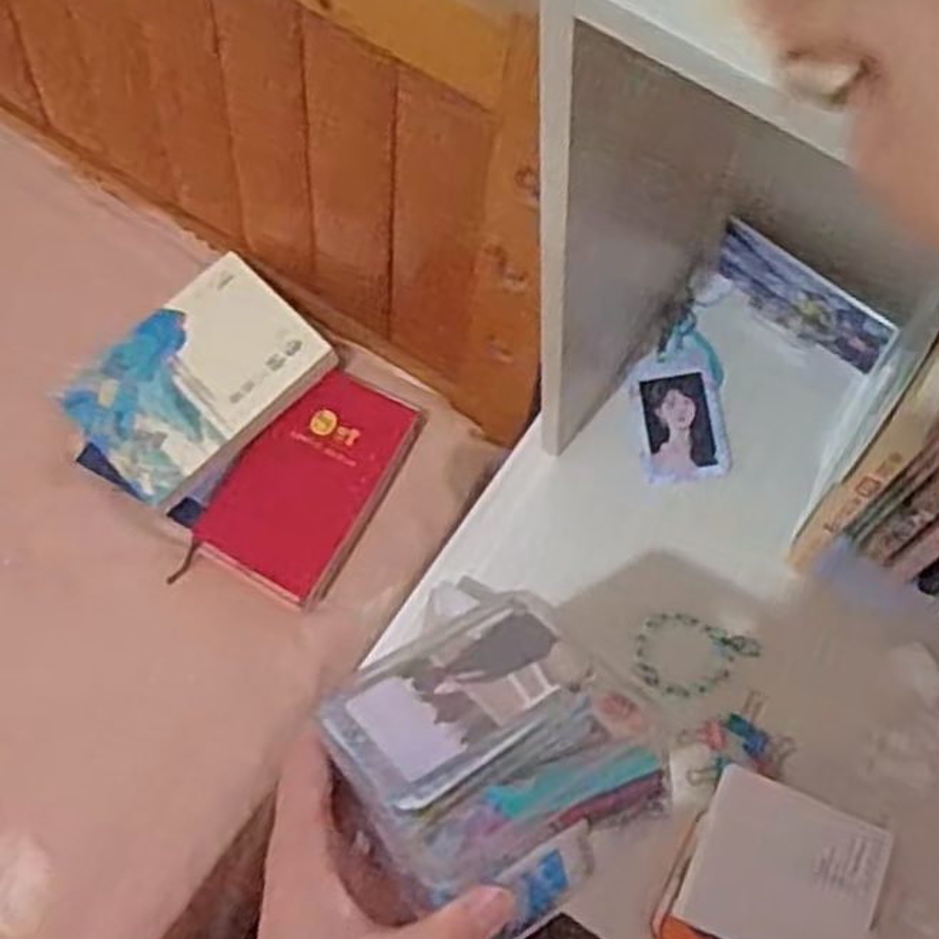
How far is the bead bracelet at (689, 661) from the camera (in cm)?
75.5
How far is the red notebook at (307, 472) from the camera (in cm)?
104.0
